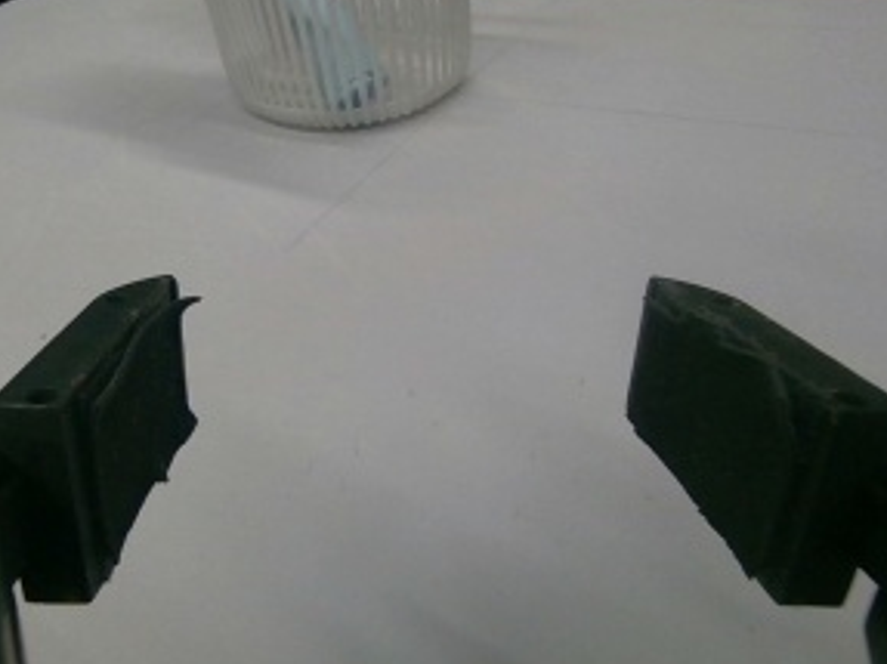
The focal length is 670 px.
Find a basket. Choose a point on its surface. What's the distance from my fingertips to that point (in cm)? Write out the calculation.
Where the fingertips would meet: pixel (407, 341), depth ≈ 11.2 cm
Basket: pixel (338, 4), depth ≈ 27.4 cm
Forward = object depth - fingertip depth = 27.4 - 11.2 = 16.2 cm
Right of the fingertips ≈ -1.5 cm
Down from the fingertips ≈ -12.8 cm
Distance = sqrt(forward^2 + right^2 + down^2) = sqrt(16.2^2 + (-1.5)^2 + (-12.8)^2) = 20.7 cm
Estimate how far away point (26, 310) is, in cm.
24.2
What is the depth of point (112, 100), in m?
0.388
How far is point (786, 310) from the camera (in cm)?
18.7
